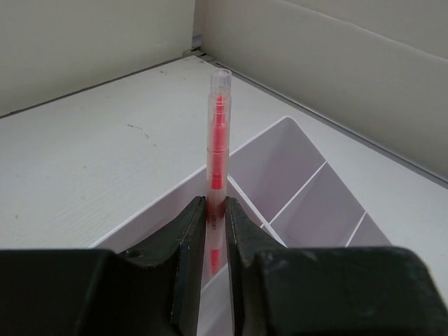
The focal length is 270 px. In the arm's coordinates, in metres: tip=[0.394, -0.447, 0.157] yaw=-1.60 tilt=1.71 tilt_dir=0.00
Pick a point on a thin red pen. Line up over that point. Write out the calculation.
Thin red pen: at (218, 140)
Spot straight below the gripper: (215, 201)
Offset right in the image ≈ -0.004 m
Offset up in the image ≈ -0.004 m
Image right, in the arm's axes = (cos(yaw), sin(yaw)) = (cos(-1.60), sin(-1.60)) = (-0.029, -1.000)
Image up, in the arm's axes = (-sin(yaw), cos(yaw)) = (1.000, -0.029)
Move = offset right · image right + offset up · image up = -0.004 · (-0.029, -1.000) + (-0.004) · (1.000, -0.029) = (-0.004, 0.004) m
Target = tip + move = (0.394, -0.447) + (-0.004, 0.004) = (0.390, -0.443) m
Distance to move = √((-0.004)² + 0.004²) = 0.006 m
Lined up before moving (within 0.02 m)? 0.006 < 0.02, so yes
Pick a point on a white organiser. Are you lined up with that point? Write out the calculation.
White organiser: at (308, 202)
Spot straight below the gripper: (215, 201)
Offset right in the image ≈ 0.097 m
Offset up in the image ≈ 0.072 m
Image right, in the arm's axes = (cos(yaw), sin(yaw)) = (cos(-1.60), sin(-1.60)) = (-0.029, -1.000)
Image up, in the arm's axes = (-sin(yaw), cos(yaw)) = (1.000, -0.029)
Move = offset right · image right + offset up · image up = 0.097 · (-0.029, -1.000) + 0.072 · (1.000, -0.029) = (0.069, -0.099) m
Target = tip + move = (0.394, -0.447) + (0.069, -0.099) = (0.463, -0.546) m
Distance to move = √(0.069² + (-0.099)²) = 0.121 m
Lined up (within 0.02 m)? 0.121 ≥ 0.02, so no
